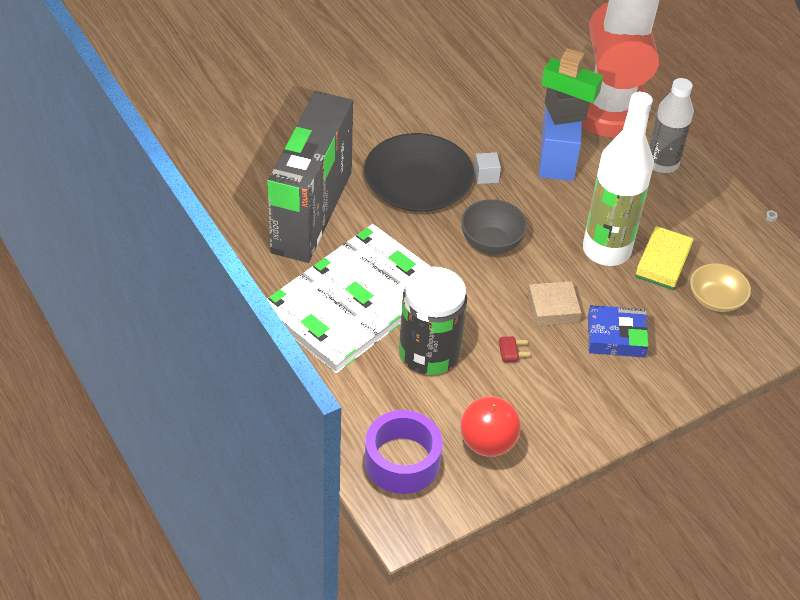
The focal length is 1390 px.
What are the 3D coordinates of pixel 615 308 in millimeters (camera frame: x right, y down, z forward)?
(314, 12, 2027)

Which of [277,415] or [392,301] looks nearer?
[277,415]

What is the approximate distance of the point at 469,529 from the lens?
1.81 metres

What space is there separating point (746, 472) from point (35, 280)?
145.4 cm

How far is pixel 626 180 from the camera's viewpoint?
6.498ft

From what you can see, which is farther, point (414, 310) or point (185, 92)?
point (185, 92)

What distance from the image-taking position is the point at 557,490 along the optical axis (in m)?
1.85

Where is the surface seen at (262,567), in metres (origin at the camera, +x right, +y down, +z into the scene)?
(-0.190, 0.369, 1.920)

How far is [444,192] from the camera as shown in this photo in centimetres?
219.9

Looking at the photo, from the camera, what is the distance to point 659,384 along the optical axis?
1.97 metres

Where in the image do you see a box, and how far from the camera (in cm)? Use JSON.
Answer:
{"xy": [310, 176], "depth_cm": 199.5}

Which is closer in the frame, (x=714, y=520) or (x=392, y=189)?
(x=392, y=189)

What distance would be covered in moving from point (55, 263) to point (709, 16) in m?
1.93

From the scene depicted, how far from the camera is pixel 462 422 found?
185.7 cm

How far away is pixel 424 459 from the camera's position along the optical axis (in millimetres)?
1816

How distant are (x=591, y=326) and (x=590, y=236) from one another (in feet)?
0.54

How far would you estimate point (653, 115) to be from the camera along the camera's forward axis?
2346 millimetres

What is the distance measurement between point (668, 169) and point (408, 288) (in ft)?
1.94
